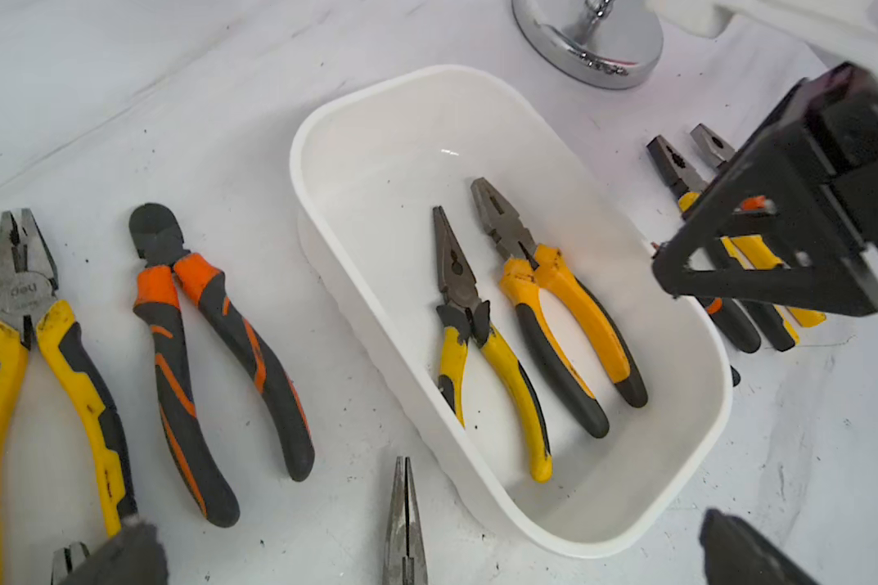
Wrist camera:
Are your fingers closer to the yellow pliers @ (535, 270) or the yellow-handled pliers @ (465, 311)?

yellow-handled pliers

